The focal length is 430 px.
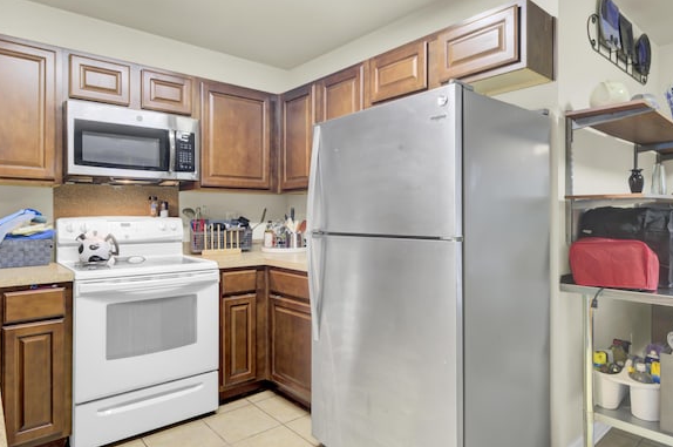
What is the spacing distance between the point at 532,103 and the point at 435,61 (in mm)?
528

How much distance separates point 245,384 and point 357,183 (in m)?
1.62

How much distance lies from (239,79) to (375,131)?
205cm

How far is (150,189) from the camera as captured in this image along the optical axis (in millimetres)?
3035

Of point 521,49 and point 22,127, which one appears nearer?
point 521,49

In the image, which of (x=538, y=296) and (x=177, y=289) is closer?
(x=538, y=296)

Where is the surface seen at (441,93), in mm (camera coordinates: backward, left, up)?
(-1622, -386, 480)

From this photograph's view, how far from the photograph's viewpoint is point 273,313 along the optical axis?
279 cm

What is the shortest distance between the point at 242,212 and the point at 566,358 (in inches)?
97.6

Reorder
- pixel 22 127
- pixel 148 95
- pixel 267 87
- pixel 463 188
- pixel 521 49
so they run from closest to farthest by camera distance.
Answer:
1. pixel 463 188
2. pixel 521 49
3. pixel 22 127
4. pixel 148 95
5. pixel 267 87

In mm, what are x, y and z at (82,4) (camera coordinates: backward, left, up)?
(-2600, 1543, 1331)

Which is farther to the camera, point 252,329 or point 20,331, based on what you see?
point 252,329

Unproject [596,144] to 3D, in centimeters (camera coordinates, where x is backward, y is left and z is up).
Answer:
(-246, -144, 44)

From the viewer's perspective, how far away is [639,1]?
258 centimetres

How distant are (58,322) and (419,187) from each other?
1843mm

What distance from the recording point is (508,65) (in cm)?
195

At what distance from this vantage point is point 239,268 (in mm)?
2734

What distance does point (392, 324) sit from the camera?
1809mm

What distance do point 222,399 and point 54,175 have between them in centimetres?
167

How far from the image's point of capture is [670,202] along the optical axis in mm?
2454

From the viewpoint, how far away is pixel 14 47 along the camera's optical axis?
89.1 inches

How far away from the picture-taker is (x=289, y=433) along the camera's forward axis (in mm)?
2377

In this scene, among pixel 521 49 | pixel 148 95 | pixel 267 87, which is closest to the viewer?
pixel 521 49
